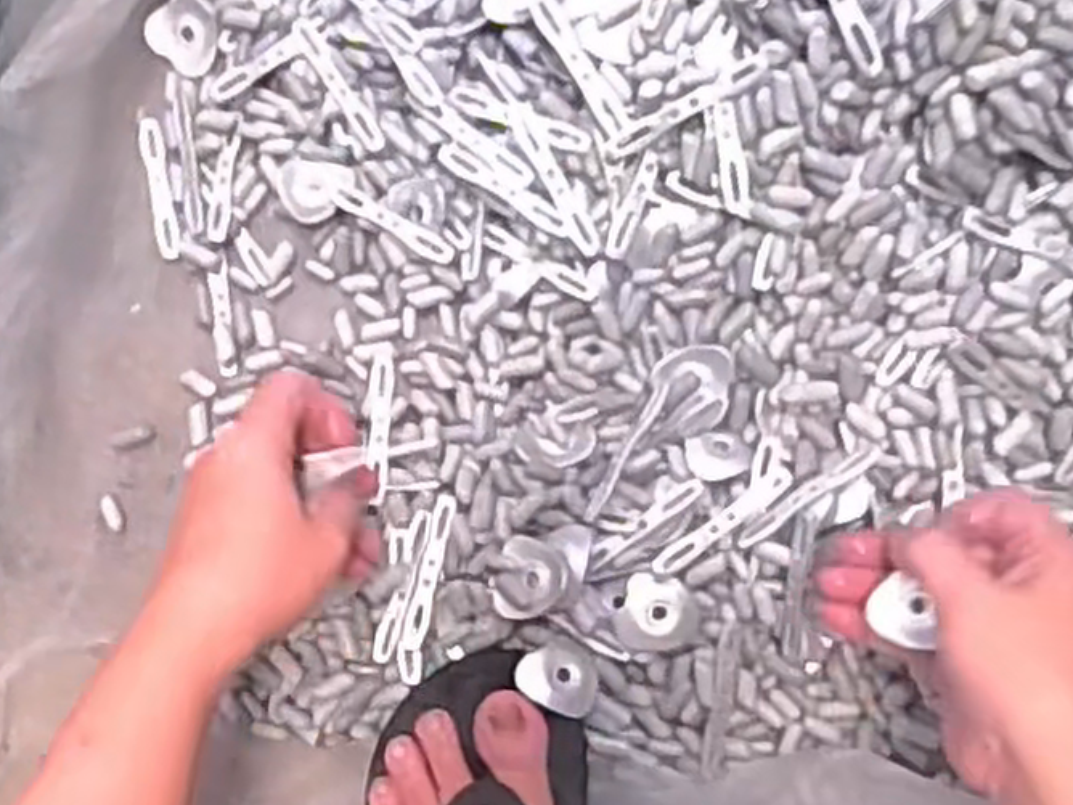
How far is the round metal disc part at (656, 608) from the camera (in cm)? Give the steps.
Endpoints: (612, 616), (701, 616)
True size ≈ 3.9 cm
Apparent size = 701 − 612 = 89 px
Focal length ≈ 1220 px
Depth = focal length × true size ÷ apparent size = 1220 × 3.9 ÷ 89 = 53.5 cm
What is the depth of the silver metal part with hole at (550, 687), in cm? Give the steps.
Endpoints: (514, 682), (598, 682)
True size ≈ 3.7 cm
Apparent size = 598 − 514 = 84 px
Depth = focal length × true size ÷ apparent size = 1220 × 3.7 ÷ 84 = 53.7 cm
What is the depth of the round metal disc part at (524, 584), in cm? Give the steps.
Endpoints: (527, 535), (527, 623)
True size ≈ 3.8 cm
Apparent size = 623 − 535 = 88 px
Depth = focal length × true size ÷ apparent size = 1220 × 3.8 ÷ 88 = 52.7 cm
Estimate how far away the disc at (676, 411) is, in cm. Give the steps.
Endpoints: (682, 348), (594, 523)
True size ≈ 8.6 cm
Apparent size = √((682 − 594)² + (523 − 348)²) = 196 px
Depth = focal length × true size ÷ apparent size = 1220 × 8.6 ÷ 196 = 53.5 cm
